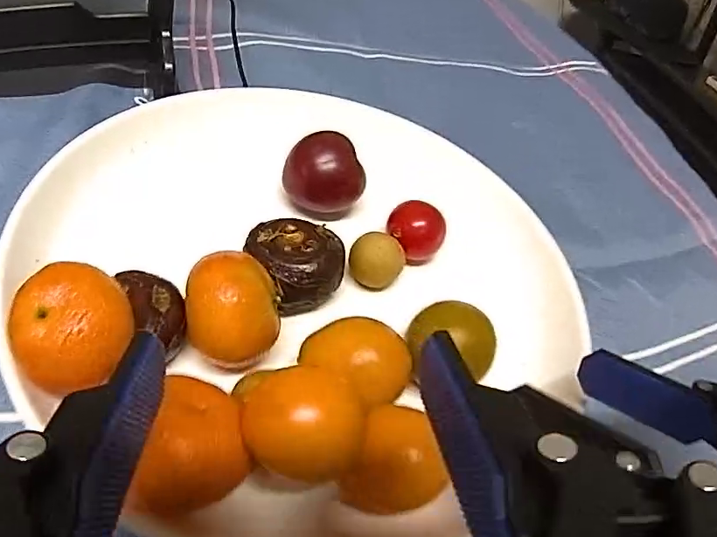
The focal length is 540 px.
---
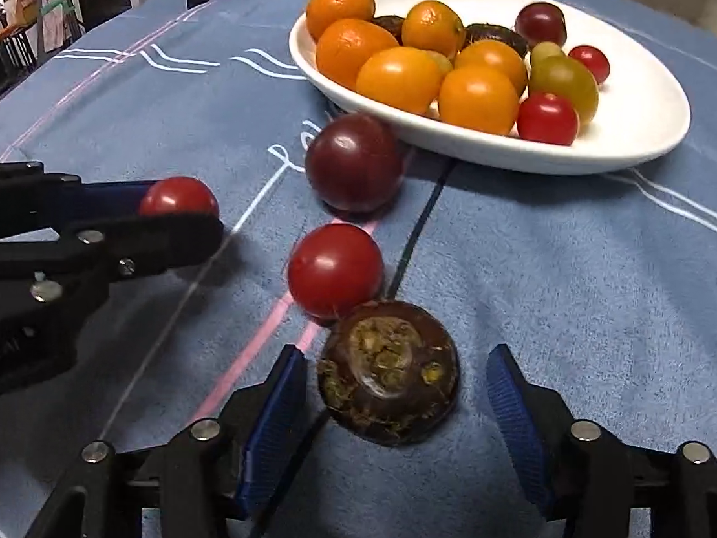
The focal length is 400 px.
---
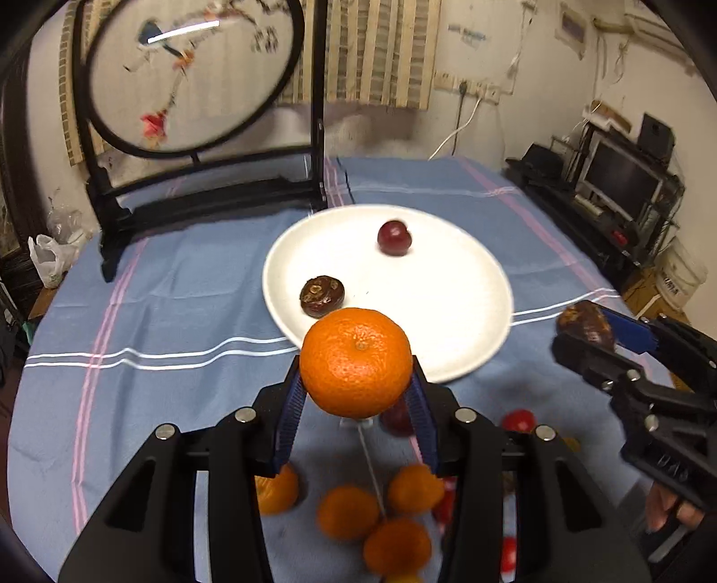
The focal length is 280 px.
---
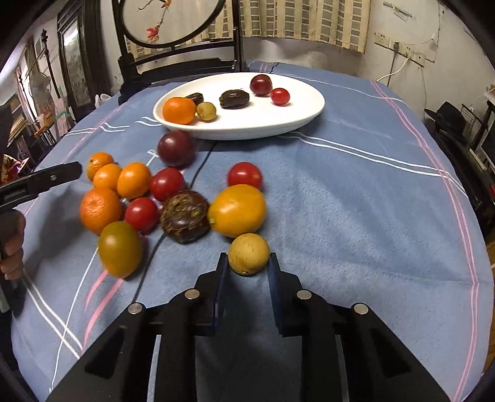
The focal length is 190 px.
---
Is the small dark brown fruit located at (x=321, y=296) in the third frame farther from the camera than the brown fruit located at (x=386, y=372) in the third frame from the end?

Yes.

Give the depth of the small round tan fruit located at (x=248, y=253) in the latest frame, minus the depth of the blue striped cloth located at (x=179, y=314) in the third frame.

-14.5 cm.

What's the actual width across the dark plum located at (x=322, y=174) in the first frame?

4.0 cm.

